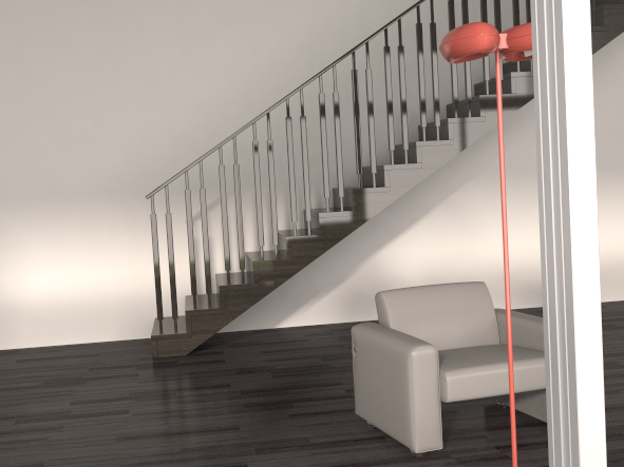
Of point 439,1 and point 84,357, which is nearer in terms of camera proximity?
point 84,357

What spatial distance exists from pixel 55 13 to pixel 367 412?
4924 mm

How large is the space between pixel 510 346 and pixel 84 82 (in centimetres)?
602

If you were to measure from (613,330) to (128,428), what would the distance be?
403 cm

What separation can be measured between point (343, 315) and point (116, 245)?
6.97ft

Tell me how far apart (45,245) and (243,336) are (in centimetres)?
189

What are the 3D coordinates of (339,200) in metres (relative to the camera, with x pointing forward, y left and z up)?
(8.14, -0.24, 0.28)

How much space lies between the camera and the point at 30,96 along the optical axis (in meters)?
8.11

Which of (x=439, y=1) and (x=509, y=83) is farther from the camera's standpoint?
(x=439, y=1)

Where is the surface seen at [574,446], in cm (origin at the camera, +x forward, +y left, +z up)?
(179, -51, -41)

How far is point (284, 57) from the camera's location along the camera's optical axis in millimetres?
8366

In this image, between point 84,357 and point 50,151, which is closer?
point 84,357

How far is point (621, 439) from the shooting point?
4.49m

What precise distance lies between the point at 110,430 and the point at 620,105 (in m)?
5.87

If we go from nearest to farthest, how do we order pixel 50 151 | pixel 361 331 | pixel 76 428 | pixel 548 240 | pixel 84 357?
pixel 548 240
pixel 361 331
pixel 76 428
pixel 84 357
pixel 50 151

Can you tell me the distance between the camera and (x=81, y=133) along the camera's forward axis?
8178mm

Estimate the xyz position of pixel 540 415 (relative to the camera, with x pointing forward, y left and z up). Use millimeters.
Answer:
(4795, -1179, -944)

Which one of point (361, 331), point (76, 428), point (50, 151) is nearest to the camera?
point (361, 331)

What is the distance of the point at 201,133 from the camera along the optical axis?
831cm

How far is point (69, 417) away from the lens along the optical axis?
561 centimetres

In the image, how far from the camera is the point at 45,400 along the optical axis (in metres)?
6.12

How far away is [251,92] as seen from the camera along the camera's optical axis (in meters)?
8.35

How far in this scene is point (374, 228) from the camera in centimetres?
856
